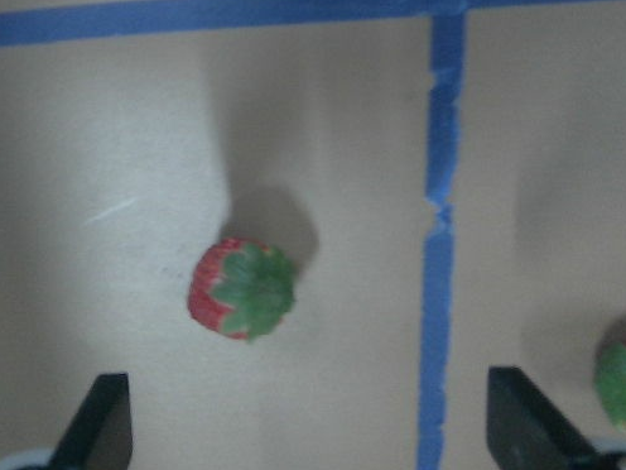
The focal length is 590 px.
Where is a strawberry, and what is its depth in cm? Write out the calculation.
Position in the image: (240, 293)
Edges: (195, 274), (292, 305)
Size in pixels = sqrt((292 - 195)**2 + (305 - 274)**2) = 102 px
Actual size ~ 3.1 cm
Depth = focal length * actual size / size in pixels = 590 * 3.1 / 102 = 17.9 cm
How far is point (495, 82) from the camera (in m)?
0.172
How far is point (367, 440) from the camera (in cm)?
21.4
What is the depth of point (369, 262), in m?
0.192
